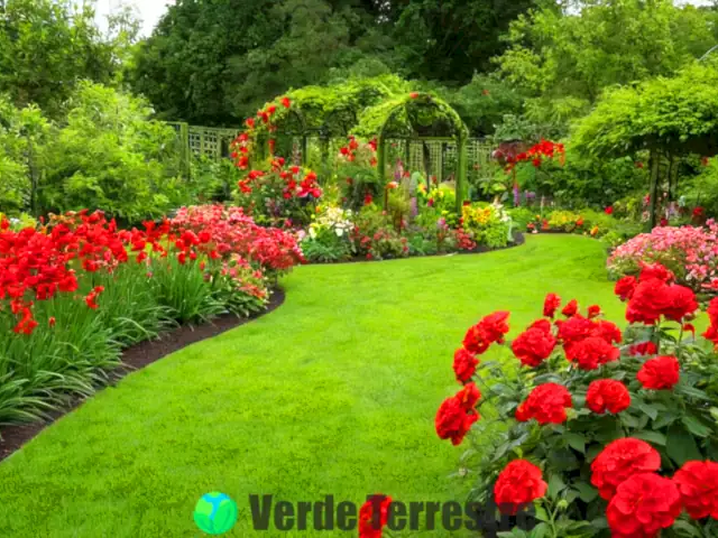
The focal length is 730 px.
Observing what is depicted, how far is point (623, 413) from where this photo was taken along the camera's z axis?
2.44m

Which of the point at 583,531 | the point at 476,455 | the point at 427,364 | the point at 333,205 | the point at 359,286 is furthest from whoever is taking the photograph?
the point at 333,205

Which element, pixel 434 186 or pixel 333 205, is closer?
pixel 333 205

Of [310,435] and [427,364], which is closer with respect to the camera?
[310,435]

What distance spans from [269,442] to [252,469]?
332 millimetres

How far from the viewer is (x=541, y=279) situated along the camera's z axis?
8.79 metres

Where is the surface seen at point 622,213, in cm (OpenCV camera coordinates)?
(520, -110, 1444)

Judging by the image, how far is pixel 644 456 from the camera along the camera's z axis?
1898 mm

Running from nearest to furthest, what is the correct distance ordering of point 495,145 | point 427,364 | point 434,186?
point 427,364 < point 434,186 < point 495,145

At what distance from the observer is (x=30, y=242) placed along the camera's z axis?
4.34 meters

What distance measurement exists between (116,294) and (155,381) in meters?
0.86

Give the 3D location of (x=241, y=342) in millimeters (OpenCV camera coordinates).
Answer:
(-937, 587, 5863)

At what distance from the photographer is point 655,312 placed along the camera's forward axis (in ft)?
8.24

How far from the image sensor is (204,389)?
188 inches

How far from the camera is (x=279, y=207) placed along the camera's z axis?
1148 cm

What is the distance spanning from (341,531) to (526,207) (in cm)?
1363

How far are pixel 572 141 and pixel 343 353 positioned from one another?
5.77 metres

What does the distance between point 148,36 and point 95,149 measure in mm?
19669

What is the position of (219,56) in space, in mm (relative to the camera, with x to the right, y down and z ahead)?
(-5048, -7686, 26524)

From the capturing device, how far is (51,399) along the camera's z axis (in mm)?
4362

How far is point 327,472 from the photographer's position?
11.7ft

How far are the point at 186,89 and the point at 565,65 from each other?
14346 mm

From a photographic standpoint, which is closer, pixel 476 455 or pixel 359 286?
pixel 476 455
